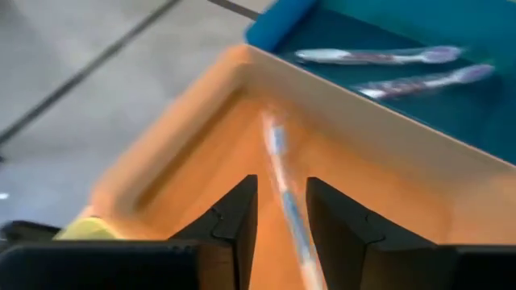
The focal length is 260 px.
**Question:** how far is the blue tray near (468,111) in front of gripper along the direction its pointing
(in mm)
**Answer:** 175

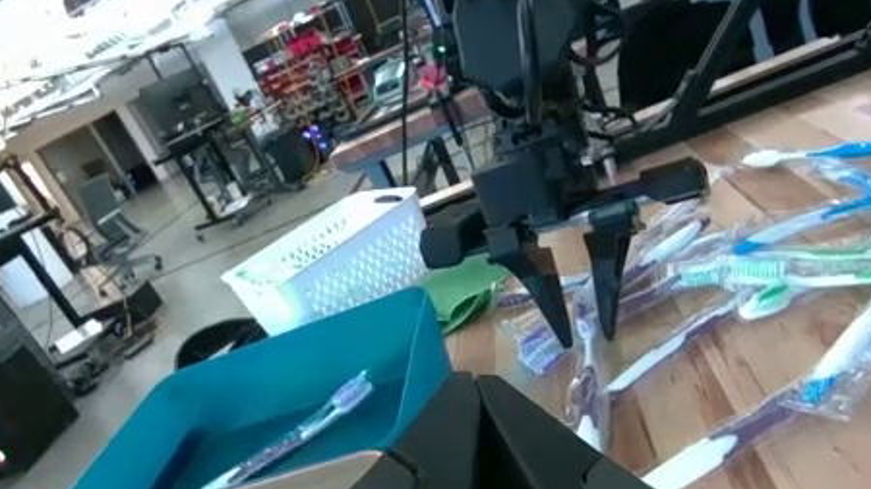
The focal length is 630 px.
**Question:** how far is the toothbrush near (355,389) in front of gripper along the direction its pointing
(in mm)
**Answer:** 336

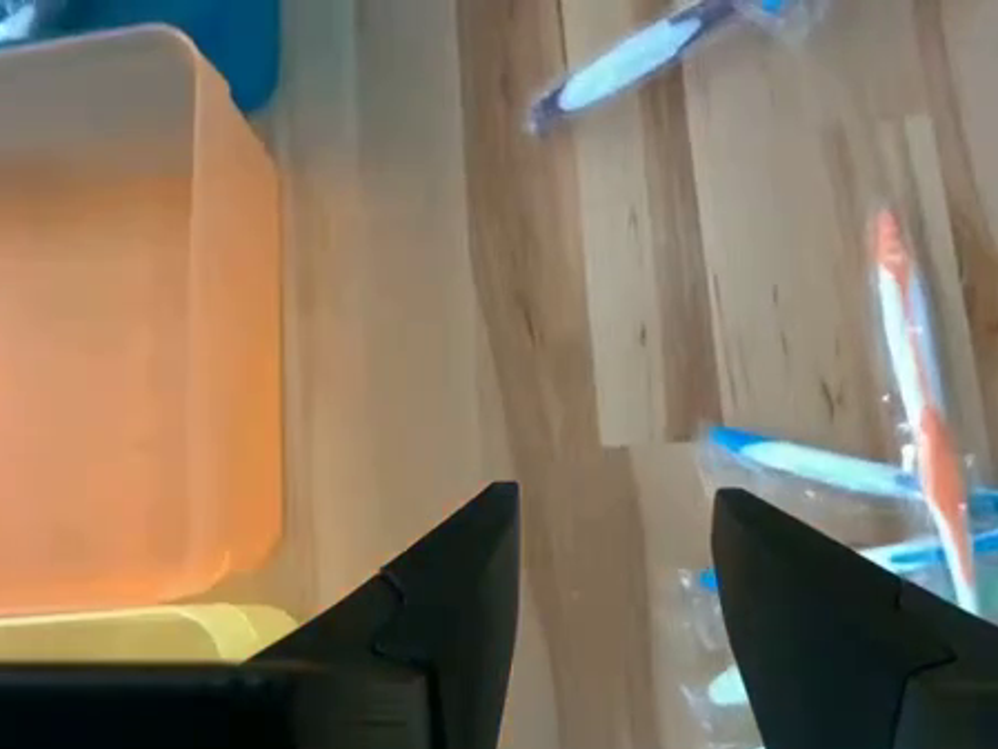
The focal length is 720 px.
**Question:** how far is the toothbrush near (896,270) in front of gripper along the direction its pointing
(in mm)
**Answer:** 170

